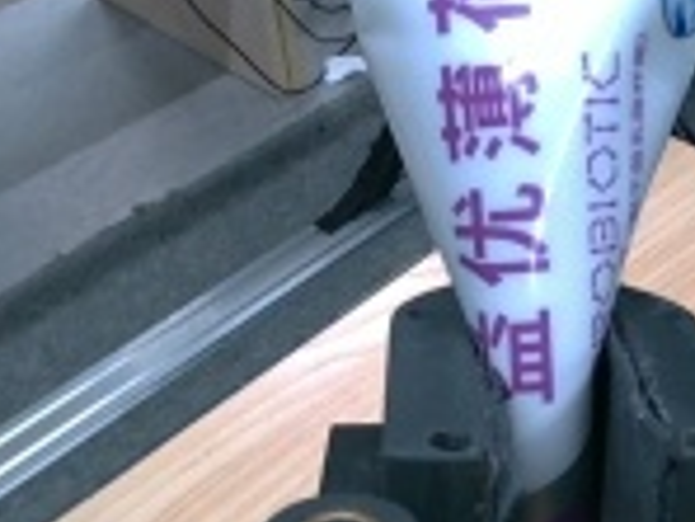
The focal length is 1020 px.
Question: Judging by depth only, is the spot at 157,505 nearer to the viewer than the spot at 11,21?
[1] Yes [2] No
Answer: 1

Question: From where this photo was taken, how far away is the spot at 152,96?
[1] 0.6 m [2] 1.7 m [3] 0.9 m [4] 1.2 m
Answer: 2

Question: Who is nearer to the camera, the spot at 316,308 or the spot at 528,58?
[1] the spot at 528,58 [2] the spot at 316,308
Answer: 1

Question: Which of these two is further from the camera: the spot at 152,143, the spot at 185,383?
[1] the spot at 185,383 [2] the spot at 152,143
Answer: 2

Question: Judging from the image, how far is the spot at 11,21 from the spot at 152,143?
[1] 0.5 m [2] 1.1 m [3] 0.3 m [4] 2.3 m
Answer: 1

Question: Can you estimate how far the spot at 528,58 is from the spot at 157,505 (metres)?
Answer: 0.3 m.

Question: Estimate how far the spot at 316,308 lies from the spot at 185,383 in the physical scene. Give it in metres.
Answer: 0.2 m.

